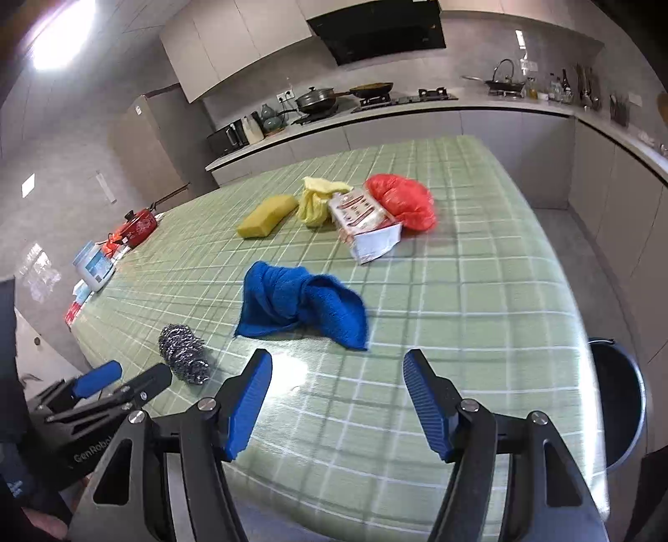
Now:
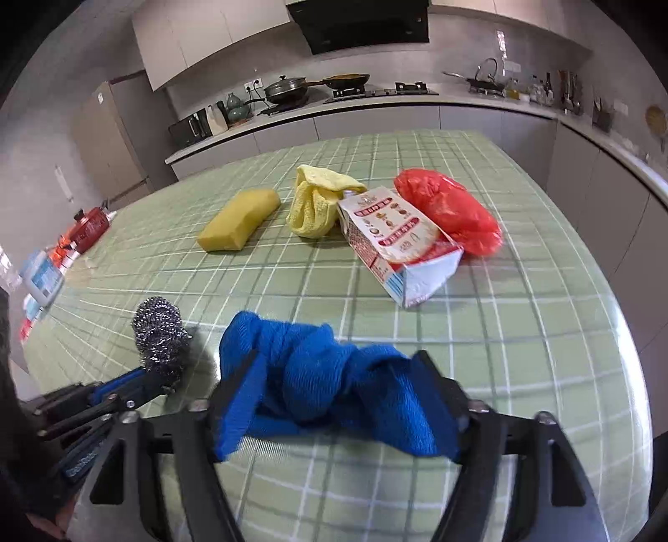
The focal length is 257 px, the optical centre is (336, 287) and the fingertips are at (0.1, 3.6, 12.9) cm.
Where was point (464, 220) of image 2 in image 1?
[402, 205]
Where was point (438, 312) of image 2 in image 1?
[382, 266]
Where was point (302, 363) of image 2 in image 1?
[281, 283]
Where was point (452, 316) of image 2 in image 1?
[391, 268]
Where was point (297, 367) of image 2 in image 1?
[279, 287]
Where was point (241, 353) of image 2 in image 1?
[254, 286]
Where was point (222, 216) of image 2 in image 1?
[254, 214]
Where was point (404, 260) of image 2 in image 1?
[358, 233]
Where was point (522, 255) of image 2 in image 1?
[463, 230]
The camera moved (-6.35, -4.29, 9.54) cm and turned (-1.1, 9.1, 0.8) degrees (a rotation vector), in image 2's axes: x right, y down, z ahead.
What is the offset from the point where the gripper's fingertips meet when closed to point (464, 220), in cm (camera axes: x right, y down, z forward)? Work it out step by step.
In image 1: (402, 205)
Lens distortion: too large to triangulate
Depth ≈ 16.2 cm
Right of the camera ≈ 9.1 cm
Down from the camera ≈ -4.7 cm
From the fingertips = (right, down, depth) - fingertips = (9.1, -4.7, 16.2) - (0.1, 3.6, 12.9) = (9.0, -8.3, 3.3) cm
Would closing now pinch that exact spot? no
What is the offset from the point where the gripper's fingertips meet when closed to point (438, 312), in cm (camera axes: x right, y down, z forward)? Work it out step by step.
In image 1: (382, 266)
Lens distortion: small
Without the rotation = (382, 266) rotated by (1.1, -9.1, -0.8) degrees = (340, 261)
Disparity in x = 340 - 438 = -98 px
Pixels from centre = 340 - 336 = 4 px
Depth = (focal length × move right - pixels from centre × move ahead) / disparity = (257 × (-6.35) - 4 × 9.54) / (-98) = (-1631.95 - 38.16) / (-98) = -1670.11 / (-98) = 17.0 cm
Right of the camera ≈ 7.2 cm
Down from the camera ≈ 1.8 cm
From the fingertips = (right, down, depth) - fingertips = (7.2, 1.8, 17.0) - (0.1, 3.6, 12.9) = (7.1, -1.8, 4.1) cm
Would closing now pinch that exact spot? no
